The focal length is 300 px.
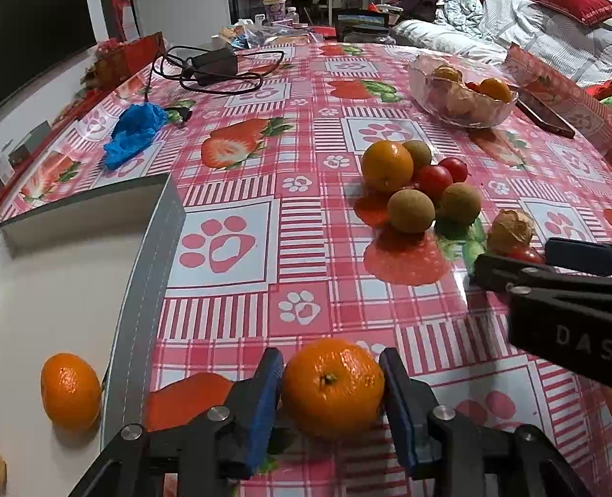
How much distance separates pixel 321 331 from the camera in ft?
0.43

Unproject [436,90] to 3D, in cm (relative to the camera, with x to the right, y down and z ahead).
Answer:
(12.2, -15.8, 24.2)

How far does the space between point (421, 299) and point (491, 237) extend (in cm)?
6.3

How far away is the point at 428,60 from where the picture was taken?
28.8 cm

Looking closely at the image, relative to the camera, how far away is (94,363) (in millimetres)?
122

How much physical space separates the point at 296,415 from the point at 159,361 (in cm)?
7.8

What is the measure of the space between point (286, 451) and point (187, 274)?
107mm

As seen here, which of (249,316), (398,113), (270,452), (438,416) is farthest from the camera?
(398,113)

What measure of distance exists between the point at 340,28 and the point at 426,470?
1.06 m

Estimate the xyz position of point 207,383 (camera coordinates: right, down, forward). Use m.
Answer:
(-0.045, 0.059, 0.119)

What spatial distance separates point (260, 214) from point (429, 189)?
0.11 metres

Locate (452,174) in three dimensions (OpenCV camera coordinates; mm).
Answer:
(101, -55, 188)

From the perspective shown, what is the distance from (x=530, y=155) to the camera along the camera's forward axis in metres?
0.24

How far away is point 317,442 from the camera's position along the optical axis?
0.325 feet

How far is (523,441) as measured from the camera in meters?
0.05

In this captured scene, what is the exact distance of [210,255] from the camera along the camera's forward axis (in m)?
0.17

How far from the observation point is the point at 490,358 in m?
0.12

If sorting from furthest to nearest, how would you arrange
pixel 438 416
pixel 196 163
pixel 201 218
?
pixel 196 163 → pixel 201 218 → pixel 438 416

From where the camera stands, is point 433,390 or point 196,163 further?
point 196,163

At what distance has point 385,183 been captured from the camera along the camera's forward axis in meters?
0.18

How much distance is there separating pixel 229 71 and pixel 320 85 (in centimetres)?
16.5

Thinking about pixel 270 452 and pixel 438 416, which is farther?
pixel 270 452
